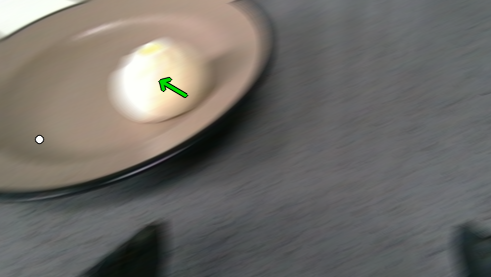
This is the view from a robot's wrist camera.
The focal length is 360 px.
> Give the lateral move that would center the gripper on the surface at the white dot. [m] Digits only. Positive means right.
-0.160
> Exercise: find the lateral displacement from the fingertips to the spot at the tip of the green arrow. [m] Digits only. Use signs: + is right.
-0.074
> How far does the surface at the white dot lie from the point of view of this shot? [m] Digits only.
0.232
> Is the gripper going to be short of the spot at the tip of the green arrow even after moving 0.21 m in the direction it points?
no
